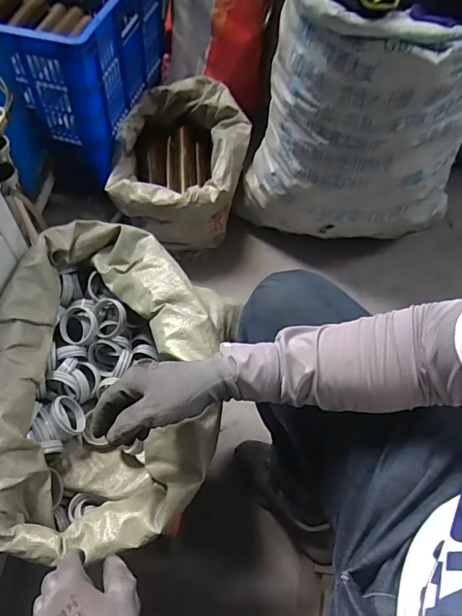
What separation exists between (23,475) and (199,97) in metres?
1.022

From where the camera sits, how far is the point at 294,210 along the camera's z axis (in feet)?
3.665

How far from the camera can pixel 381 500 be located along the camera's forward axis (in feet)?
1.569

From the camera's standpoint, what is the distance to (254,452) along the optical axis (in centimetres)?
87.9

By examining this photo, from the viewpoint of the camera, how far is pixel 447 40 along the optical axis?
829mm

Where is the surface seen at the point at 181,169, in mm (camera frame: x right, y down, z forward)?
(-144, -360, 1330)

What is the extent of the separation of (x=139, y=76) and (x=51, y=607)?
1266mm

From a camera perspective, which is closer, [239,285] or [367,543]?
[367,543]

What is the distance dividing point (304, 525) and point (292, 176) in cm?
72.2

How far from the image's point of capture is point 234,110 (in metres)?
1.209

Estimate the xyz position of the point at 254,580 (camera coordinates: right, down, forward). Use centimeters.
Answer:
(4.6, 51.5, 77.9)

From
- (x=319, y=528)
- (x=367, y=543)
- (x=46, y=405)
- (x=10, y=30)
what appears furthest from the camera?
(x=10, y=30)

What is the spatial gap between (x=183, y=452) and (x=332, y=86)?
0.703 metres

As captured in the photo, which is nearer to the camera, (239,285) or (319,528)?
(319,528)

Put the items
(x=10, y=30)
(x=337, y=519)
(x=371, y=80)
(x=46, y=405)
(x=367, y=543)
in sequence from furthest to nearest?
(x=10, y=30)
(x=371, y=80)
(x=46, y=405)
(x=337, y=519)
(x=367, y=543)

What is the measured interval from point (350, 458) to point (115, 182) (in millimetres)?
845

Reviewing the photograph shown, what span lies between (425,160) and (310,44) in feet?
1.046

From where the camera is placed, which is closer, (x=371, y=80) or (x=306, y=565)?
(x=306, y=565)

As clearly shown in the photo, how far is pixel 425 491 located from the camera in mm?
470

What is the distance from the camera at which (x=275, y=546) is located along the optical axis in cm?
81.4

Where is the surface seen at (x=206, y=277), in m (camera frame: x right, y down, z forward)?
(-0.068, -0.063, 1.184)

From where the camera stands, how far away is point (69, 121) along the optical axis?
1.151 meters

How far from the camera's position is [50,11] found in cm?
136.1
